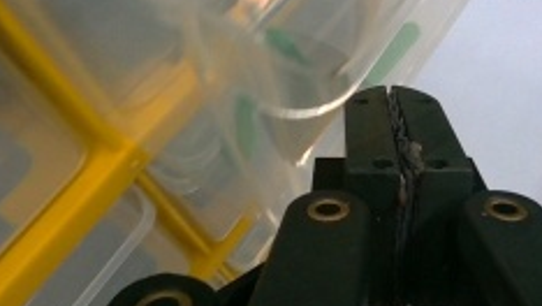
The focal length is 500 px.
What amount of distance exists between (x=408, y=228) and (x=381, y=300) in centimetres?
1.4

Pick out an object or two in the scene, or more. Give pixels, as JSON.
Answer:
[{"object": "clear plastic drawer", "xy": [313, 10]}]

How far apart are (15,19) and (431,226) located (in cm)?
8.4

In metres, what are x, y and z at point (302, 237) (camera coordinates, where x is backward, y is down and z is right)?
(-0.070, 0.011, 0.005)

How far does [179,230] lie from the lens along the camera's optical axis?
0.19 m

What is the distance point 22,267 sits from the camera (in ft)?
0.43

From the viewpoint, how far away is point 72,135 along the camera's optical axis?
130mm

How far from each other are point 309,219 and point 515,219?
3.0cm

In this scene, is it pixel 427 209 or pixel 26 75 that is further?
pixel 26 75

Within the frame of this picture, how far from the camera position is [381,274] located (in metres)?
0.08

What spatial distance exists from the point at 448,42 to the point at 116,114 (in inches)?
13.21

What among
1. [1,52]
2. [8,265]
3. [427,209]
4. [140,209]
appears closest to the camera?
[427,209]

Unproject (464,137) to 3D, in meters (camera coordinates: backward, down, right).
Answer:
(-0.360, -0.011, 0.144)

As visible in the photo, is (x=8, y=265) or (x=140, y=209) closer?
(x=8, y=265)

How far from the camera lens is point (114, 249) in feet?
0.50

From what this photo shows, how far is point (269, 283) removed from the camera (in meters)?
0.06

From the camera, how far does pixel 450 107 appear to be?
372 millimetres

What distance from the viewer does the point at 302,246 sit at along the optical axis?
68 millimetres
